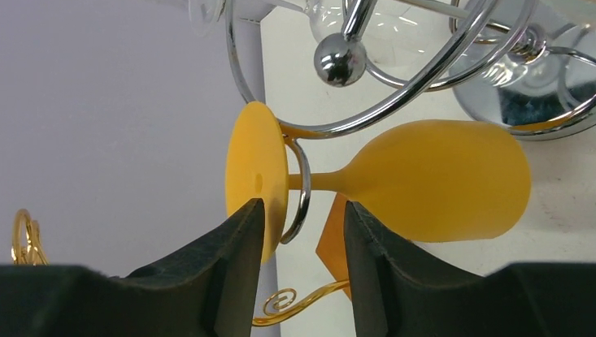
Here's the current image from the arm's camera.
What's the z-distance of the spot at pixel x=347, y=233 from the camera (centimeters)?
13.3 centimeters.
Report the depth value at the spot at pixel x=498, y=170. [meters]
0.195 meters.
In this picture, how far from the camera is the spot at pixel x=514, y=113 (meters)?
0.278 meters.
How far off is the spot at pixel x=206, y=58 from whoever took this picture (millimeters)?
646 millimeters.
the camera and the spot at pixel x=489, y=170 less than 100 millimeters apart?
No.
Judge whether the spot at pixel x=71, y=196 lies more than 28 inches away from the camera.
No.
